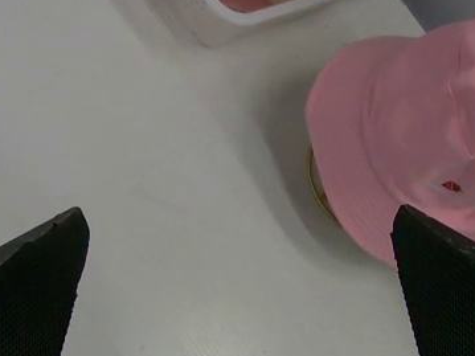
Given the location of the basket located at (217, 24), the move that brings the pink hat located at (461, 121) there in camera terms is 0.20 m to the left, 0.11 m up and 0.13 m forward.
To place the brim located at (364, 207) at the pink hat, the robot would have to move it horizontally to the right in the image.
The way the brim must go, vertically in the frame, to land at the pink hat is up.
